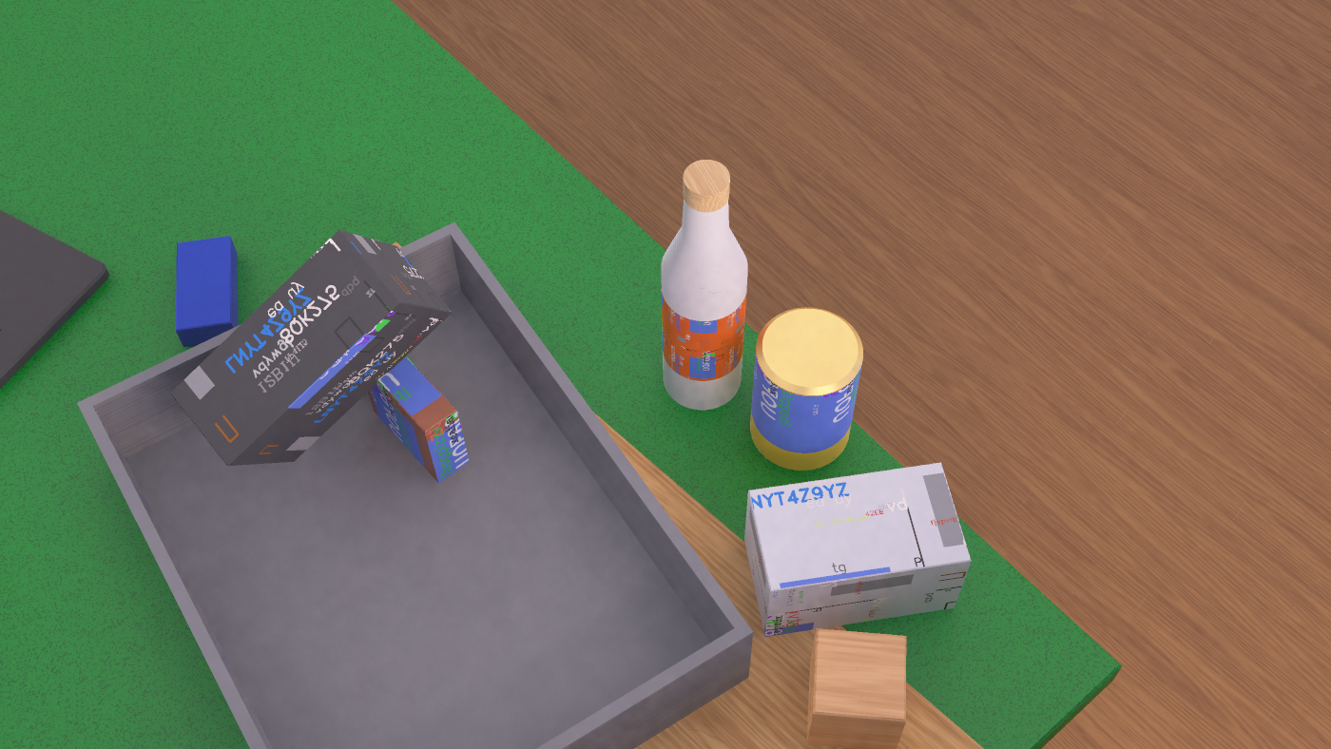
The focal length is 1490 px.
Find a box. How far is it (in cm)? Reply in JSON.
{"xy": [310, 351], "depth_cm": 96.9}
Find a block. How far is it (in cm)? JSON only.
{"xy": [205, 289], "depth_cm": 116.4}
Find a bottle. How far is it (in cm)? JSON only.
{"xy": [704, 295], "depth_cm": 100.9}
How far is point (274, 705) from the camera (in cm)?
99.5
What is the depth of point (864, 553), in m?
0.98
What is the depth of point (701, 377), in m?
1.09
